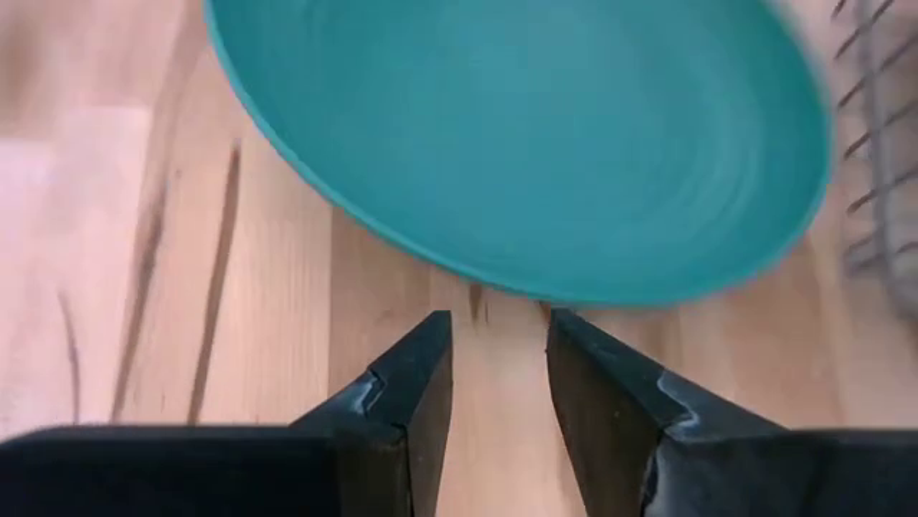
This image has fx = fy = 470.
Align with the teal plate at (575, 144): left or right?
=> right
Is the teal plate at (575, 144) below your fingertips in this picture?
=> no
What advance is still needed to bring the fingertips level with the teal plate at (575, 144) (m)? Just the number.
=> 0.12
